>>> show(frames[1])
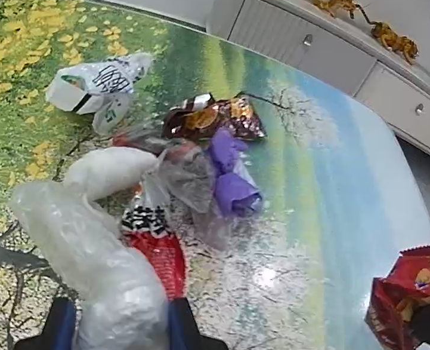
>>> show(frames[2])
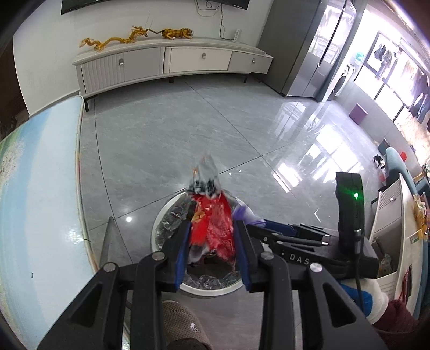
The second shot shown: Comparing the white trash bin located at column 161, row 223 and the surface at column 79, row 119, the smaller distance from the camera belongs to the surface at column 79, row 119.
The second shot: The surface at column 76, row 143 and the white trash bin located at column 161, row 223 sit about 8.8 inches from each other.
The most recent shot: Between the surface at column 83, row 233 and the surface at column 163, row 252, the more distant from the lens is the surface at column 83, row 233.
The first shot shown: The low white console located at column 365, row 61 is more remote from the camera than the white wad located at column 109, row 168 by 44.2 inches.
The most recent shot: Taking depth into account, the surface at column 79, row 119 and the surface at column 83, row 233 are 7.6 inches apart.
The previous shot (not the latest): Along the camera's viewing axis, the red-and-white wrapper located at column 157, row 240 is 8.1 inches out.
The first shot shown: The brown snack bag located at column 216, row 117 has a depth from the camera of 11.3 inches.
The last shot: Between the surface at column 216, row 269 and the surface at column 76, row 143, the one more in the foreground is the surface at column 76, row 143.
